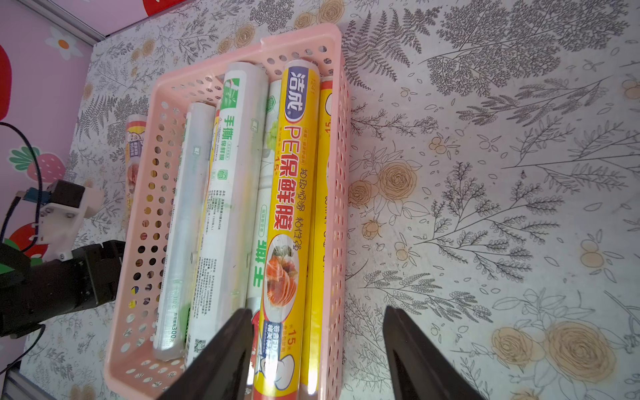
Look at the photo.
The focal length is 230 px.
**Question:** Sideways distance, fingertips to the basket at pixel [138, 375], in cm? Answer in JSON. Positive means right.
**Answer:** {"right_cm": -19.3}

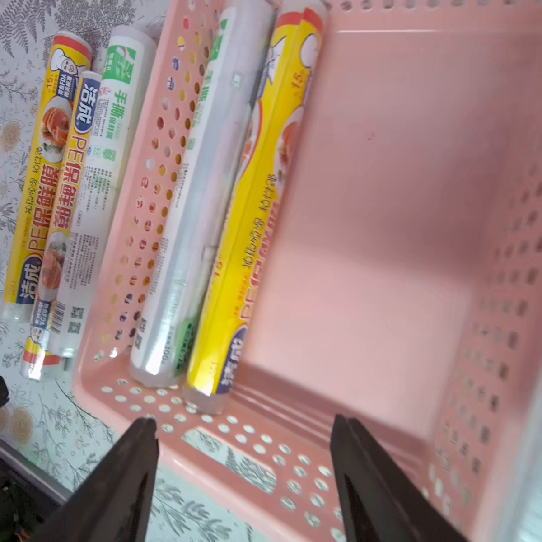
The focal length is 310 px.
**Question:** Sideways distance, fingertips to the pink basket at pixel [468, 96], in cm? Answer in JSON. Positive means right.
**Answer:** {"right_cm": 16.1}

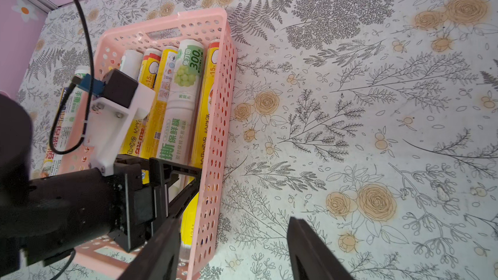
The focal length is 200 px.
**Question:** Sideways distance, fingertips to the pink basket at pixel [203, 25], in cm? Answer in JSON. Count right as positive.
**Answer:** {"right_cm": -4.8}

